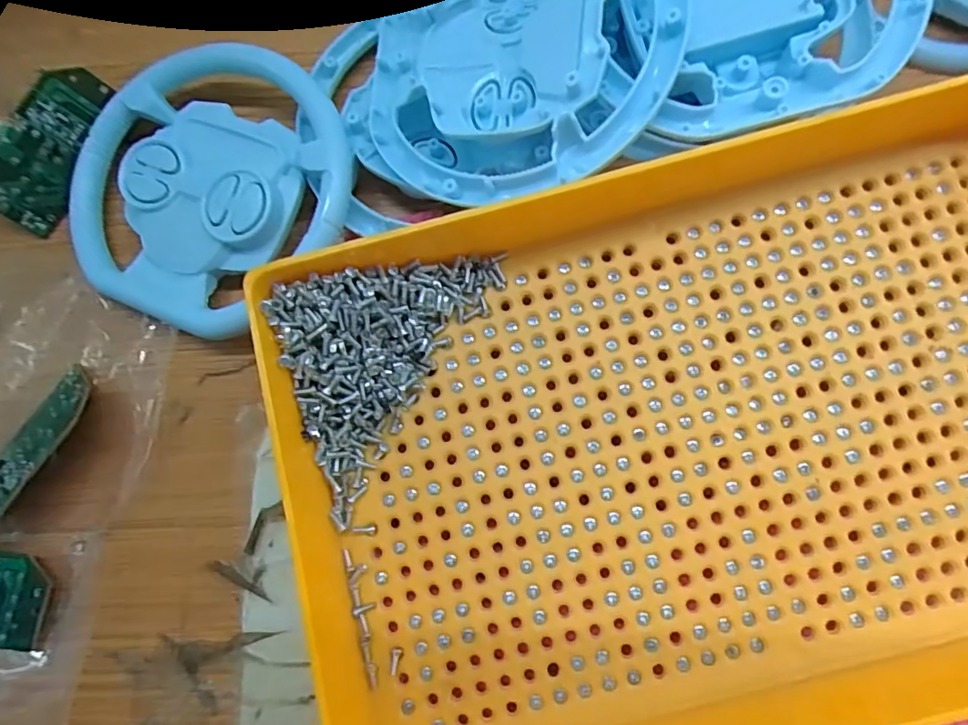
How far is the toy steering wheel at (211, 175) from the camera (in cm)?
19.1
